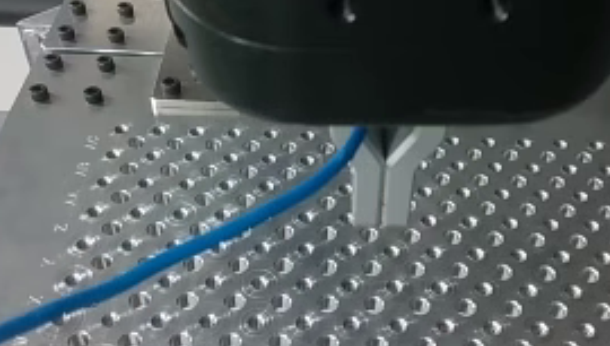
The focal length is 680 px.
- What is the distance between the camera and the surface at (541, 161) in centimetres? Reply in plain English.
- Maybe 36.4 centimeters.
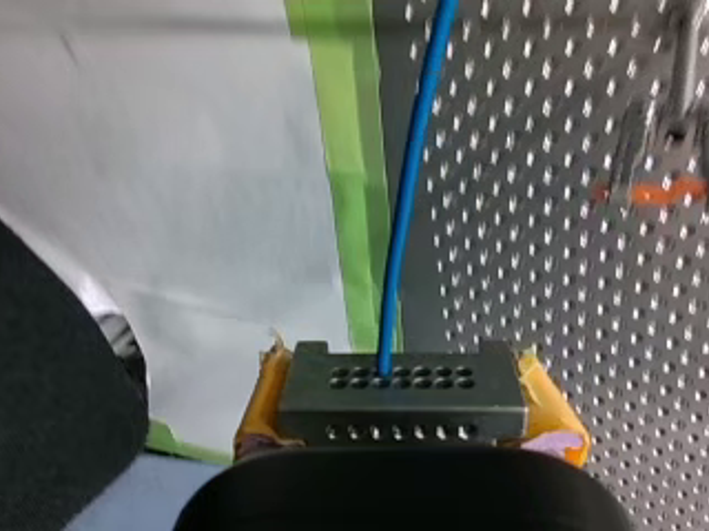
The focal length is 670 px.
- What is the distance between the camera and the surface at (45, 302) in centimetres? Reply in plain English.
- Maybe 62.9 centimeters.
